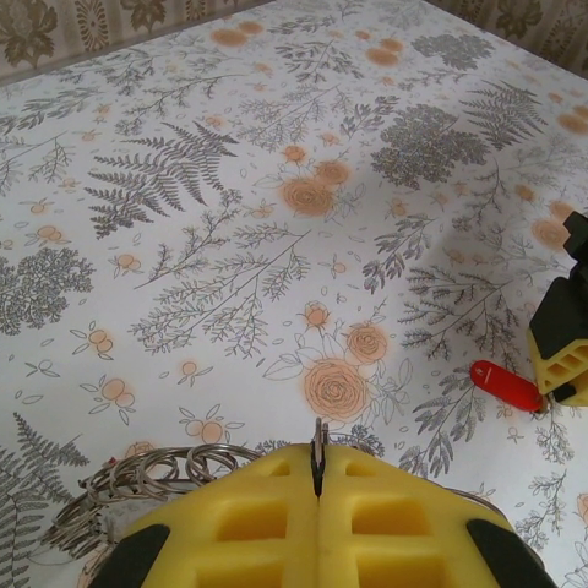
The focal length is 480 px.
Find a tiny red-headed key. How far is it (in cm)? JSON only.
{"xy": [496, 380], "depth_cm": 30.8}
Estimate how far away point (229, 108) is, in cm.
45.3
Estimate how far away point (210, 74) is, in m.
0.485
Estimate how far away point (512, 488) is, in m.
0.272
